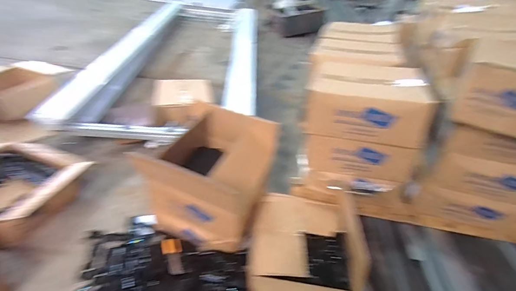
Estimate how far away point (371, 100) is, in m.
0.789
